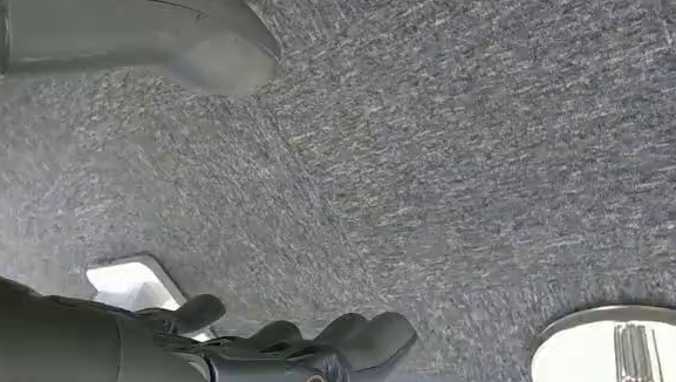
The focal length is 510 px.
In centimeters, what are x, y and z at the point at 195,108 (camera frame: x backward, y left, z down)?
(-84.8, 24.5, -14.1)

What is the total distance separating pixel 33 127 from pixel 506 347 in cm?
104.1

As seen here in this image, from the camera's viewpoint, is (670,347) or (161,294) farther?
(161,294)

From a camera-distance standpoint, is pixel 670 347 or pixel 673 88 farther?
pixel 670 347

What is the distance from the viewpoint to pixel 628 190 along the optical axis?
0.690 meters

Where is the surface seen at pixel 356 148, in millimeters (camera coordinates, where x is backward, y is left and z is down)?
(-788, -26, -65)

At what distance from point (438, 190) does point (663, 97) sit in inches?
11.45

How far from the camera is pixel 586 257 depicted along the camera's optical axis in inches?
30.18

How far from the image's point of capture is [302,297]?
1.045m

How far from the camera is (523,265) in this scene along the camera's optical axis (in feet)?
2.670

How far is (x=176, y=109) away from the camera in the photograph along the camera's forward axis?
2.833 ft

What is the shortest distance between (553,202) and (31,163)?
107.7 cm

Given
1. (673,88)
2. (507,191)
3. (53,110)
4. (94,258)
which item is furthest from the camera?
(94,258)

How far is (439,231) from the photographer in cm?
83.0

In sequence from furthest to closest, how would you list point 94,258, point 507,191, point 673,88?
point 94,258, point 507,191, point 673,88

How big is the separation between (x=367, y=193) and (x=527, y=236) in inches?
9.63

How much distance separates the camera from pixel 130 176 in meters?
1.011

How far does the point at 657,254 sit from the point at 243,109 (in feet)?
2.054

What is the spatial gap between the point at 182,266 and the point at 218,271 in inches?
4.07

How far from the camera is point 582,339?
2.685 ft

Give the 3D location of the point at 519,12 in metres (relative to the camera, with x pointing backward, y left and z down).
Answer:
(-0.607, -0.202, -0.201)

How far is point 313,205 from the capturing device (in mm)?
889
